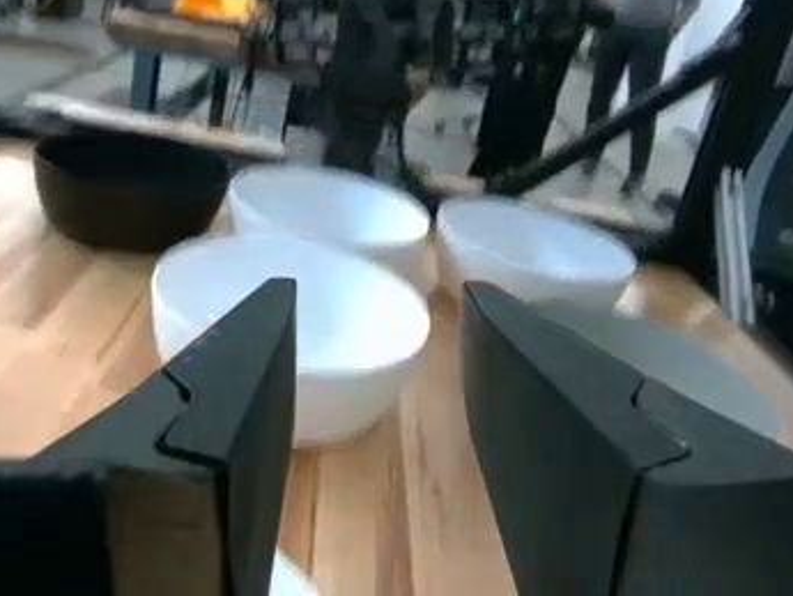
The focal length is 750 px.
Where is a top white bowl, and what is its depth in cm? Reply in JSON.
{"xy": [320, 203], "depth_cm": 63.8}
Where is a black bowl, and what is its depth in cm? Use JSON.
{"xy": [129, 189], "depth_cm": 55.1}
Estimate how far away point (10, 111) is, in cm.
79.8
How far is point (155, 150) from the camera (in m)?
0.70
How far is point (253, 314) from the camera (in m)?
0.09
